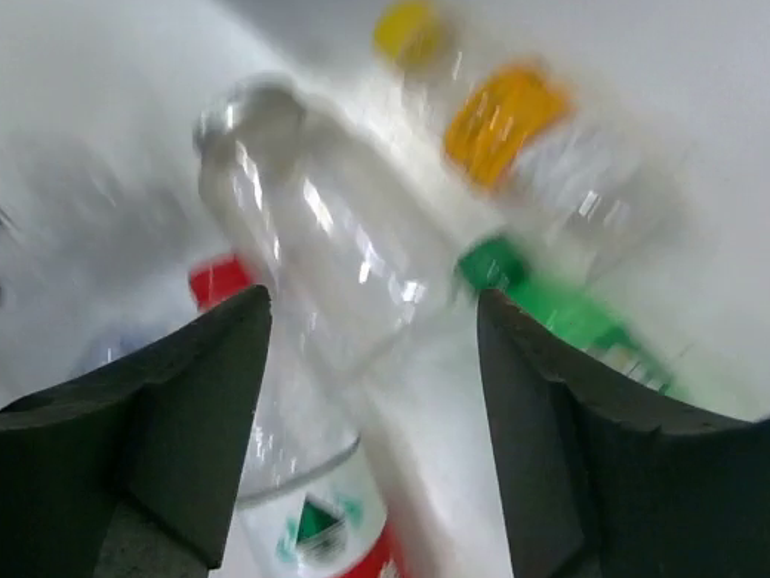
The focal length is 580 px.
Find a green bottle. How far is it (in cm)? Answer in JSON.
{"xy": [493, 266], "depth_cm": 25.4}
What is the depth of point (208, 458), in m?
0.10
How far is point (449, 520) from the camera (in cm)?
28.3
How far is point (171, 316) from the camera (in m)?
0.32
